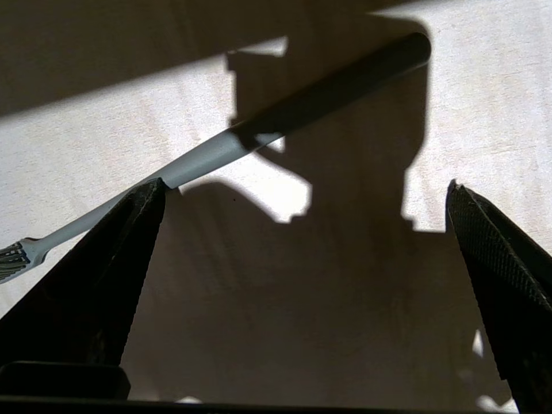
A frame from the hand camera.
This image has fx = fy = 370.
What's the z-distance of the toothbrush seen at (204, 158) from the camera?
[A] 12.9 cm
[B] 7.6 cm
[A]
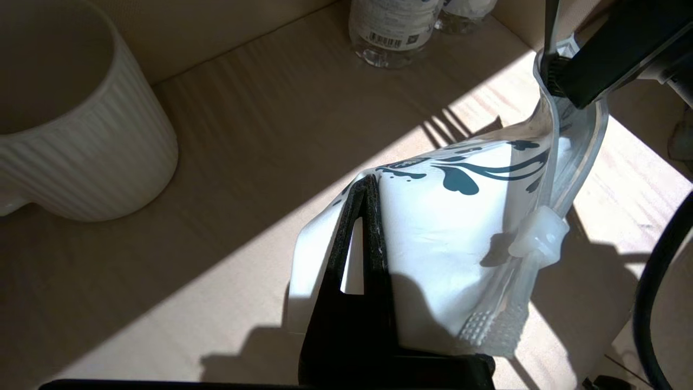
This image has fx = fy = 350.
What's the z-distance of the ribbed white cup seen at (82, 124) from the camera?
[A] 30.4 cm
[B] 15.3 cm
[B]
